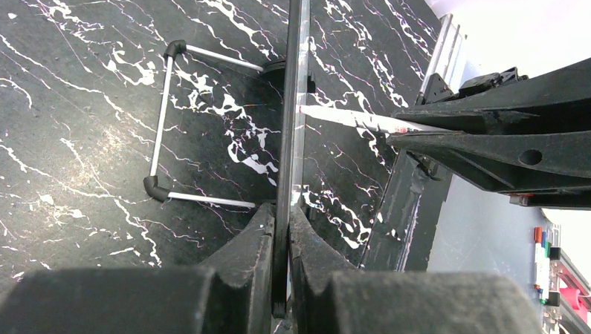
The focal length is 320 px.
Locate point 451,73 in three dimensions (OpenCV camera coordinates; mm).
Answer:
(307, -184, 643)

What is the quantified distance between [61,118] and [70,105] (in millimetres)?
13

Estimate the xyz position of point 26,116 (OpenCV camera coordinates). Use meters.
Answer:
(-0.202, -0.038, 0.233)

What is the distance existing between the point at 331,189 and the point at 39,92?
0.301 metres

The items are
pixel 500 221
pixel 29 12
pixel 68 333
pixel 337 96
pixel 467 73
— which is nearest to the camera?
pixel 68 333

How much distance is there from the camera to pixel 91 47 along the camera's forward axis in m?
0.271

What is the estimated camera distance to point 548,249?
2.429ft

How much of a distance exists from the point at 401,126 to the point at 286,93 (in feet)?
0.324

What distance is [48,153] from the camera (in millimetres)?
237

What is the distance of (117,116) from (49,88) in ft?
0.168

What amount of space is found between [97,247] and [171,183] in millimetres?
77

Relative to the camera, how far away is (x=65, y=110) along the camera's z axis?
249 millimetres

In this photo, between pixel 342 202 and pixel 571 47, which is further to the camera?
pixel 571 47

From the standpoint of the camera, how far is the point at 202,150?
0.308 meters

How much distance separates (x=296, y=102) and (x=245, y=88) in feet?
0.735

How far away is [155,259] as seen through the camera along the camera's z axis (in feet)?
0.866

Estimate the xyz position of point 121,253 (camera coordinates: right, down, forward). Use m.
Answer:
(-0.139, 0.069, 0.250)

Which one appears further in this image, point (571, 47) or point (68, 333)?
point (571, 47)

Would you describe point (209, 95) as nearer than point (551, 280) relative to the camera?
Yes

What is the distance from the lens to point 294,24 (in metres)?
0.148

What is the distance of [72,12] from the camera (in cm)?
26.7

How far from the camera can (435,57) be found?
622 mm

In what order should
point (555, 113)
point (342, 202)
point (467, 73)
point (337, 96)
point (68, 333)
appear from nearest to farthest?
point (68, 333)
point (555, 113)
point (342, 202)
point (337, 96)
point (467, 73)
